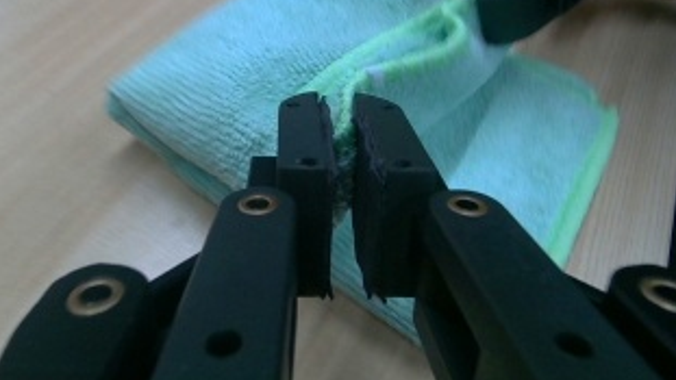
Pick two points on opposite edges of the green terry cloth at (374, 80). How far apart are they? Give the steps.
True size ≈ 16.8 cm
Edges: (166, 43), (615, 124)
Size in pixels = sqrt((615 - 166)^2 + (124 - 43)^2) = 456 px
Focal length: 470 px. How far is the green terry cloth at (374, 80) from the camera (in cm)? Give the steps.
Depth = focal length * true size / size in pixels = 470 * 16.8 / 456 = 17.3 cm
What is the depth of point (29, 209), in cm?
14.2
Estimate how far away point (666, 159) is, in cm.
17.4
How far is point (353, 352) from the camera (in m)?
0.13
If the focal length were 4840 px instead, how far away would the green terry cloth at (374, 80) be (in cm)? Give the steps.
Depth = focal length * true size / size in pixels = 4840 * 16.8 / 456 = 178.3 cm
